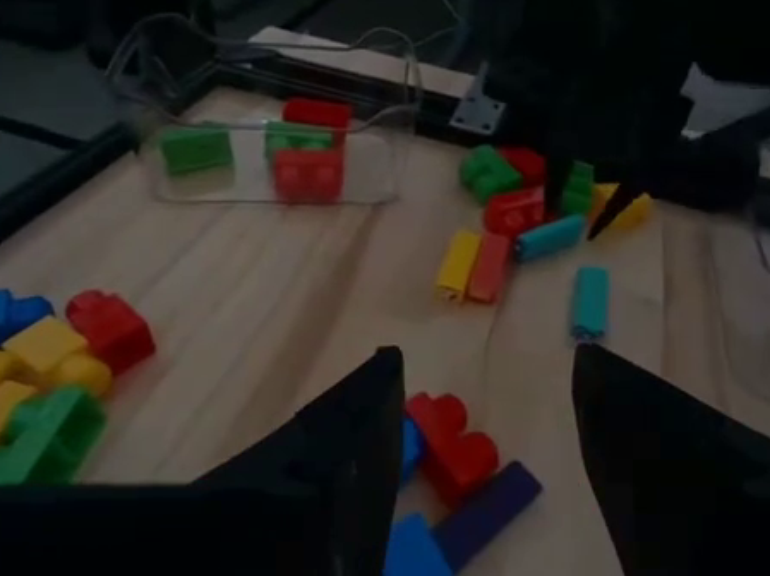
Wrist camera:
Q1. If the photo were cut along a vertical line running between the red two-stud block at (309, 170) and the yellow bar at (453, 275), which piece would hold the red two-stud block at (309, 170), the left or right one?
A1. left

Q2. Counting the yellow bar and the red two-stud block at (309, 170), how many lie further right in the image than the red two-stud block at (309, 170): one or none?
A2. one

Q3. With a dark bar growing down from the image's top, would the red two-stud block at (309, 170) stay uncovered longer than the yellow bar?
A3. no

